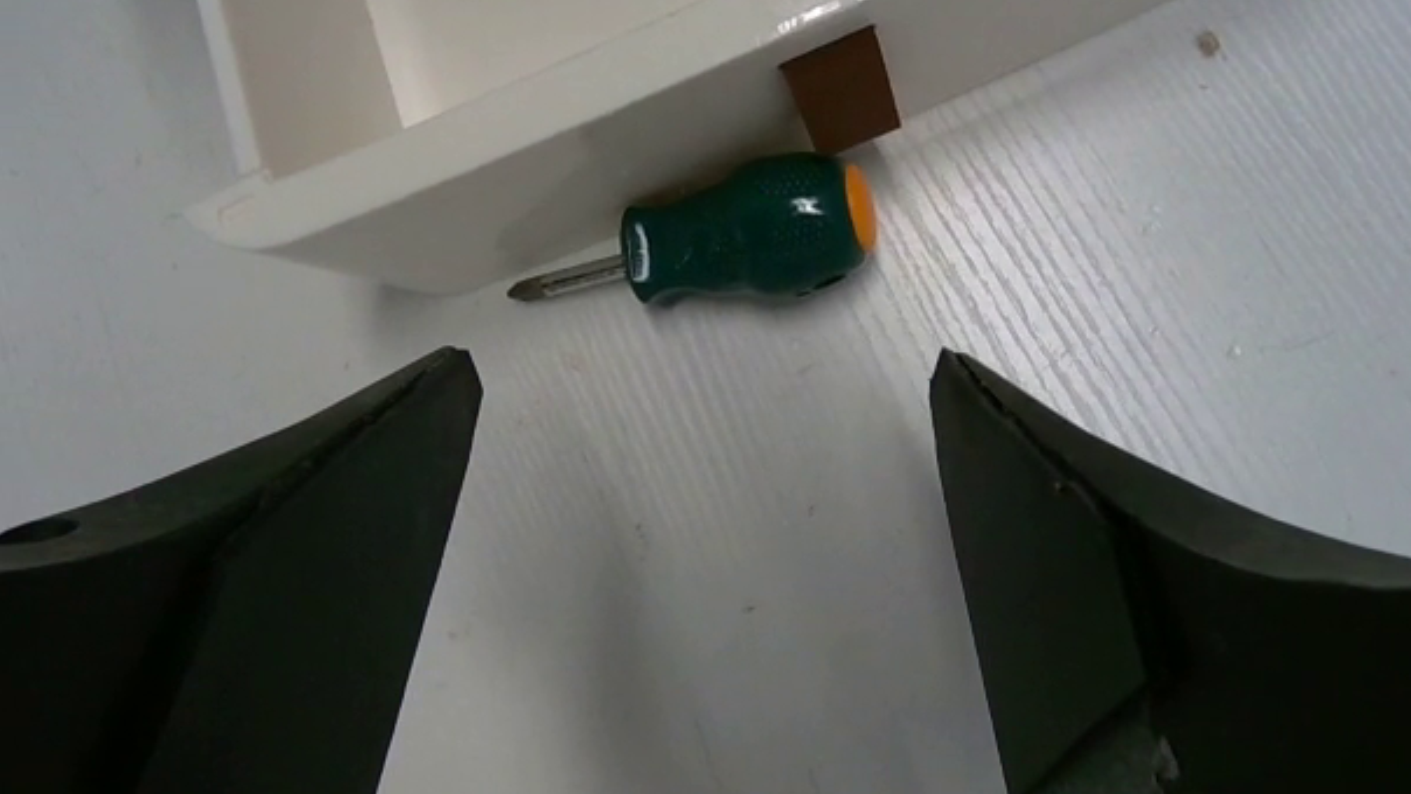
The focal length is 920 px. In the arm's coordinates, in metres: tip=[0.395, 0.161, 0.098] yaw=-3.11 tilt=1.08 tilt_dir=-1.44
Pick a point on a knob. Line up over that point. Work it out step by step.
Knob: at (839, 85)
Spot straight below the gripper: (776, 399)
Gap right in the picture: about 0.020 m
Gap up in the picture: about 0.060 m
Picture right, in the arm's axes = (cos(yaw), sin(yaw)) = (cos(-3.11), sin(-3.11)) = (-1.000, -0.032)
Picture up, in the arm's axes = (-sin(yaw), cos(yaw)) = (0.032, -1.000)
Move = gap right * picture right + gap up * picture up = 0.020 * (-1.000, -0.032) + 0.060 * (0.032, -1.000) = (-0.018, -0.061) m
New position = tip + move = (0.395, 0.161) + (-0.018, -0.061) = (0.377, 0.100) m
Length of the move = sqrt((-0.018)^2 + (-0.061)^2) = 0.064 m
Lined up before moving (within 0.02 m)? 0.064 >= 0.02, so no
